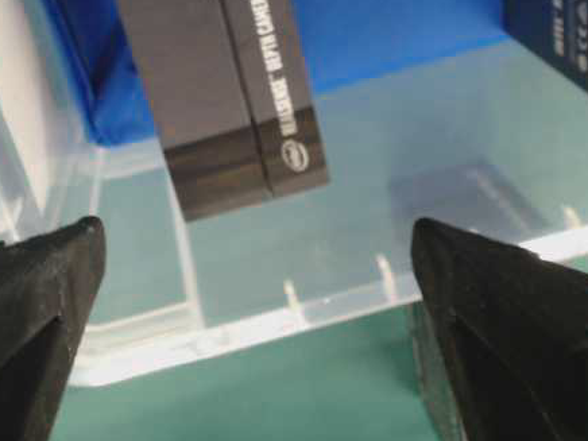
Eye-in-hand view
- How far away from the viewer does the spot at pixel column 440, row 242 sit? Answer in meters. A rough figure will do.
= 0.15
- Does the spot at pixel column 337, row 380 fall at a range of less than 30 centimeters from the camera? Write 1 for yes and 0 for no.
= 0
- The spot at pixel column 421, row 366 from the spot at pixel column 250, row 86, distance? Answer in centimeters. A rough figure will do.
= 25
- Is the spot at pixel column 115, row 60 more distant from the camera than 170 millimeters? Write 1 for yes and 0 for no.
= 1
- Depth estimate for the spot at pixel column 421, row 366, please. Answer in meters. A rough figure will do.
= 0.48
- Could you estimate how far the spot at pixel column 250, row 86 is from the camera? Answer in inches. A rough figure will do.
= 11
